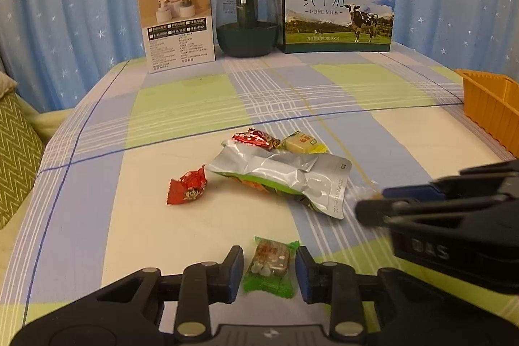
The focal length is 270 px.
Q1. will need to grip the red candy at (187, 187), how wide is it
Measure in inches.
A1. About 0.8 inches.

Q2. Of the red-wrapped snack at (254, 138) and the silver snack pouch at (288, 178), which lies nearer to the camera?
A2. The silver snack pouch.

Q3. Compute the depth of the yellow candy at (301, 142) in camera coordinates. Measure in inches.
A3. About 9.8 inches.

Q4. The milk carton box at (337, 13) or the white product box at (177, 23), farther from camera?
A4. The milk carton box.

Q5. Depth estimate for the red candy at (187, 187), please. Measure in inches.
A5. About 7.8 inches.

